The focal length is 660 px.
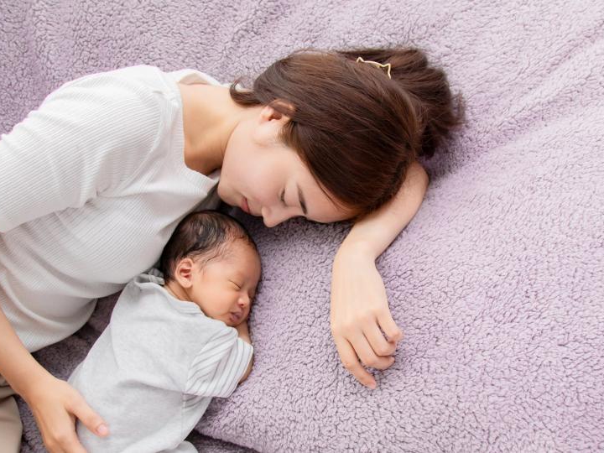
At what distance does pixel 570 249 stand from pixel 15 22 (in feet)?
3.65

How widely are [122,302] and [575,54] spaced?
0.90 metres

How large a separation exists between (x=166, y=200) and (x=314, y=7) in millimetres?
521

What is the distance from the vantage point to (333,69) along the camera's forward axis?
1.04 meters

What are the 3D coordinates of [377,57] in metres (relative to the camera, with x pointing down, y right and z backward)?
(-0.30, 0.13, -1.17)

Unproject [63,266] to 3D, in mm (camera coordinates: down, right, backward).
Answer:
(66, -393, -1098)

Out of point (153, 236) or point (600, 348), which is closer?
point (600, 348)

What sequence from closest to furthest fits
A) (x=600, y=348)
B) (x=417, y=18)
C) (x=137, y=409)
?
(x=600, y=348)
(x=137, y=409)
(x=417, y=18)

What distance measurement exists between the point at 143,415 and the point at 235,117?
0.50 meters

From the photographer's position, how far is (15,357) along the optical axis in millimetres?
1050

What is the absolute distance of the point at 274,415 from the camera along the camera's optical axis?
1.03 m

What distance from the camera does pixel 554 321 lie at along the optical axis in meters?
0.91

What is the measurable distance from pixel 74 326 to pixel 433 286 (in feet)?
2.20

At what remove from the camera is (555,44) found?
117 cm

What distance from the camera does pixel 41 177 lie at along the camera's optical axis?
0.93 m

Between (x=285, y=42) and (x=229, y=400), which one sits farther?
(x=285, y=42)

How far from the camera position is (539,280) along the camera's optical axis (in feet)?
3.10

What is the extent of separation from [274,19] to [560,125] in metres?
0.60

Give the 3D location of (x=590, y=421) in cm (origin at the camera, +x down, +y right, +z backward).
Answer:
(26, 38, -87)

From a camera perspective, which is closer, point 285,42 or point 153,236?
point 153,236

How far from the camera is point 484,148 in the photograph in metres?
1.19

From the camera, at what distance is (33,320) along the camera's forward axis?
1161mm

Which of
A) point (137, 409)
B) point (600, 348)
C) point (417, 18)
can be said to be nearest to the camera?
point (600, 348)
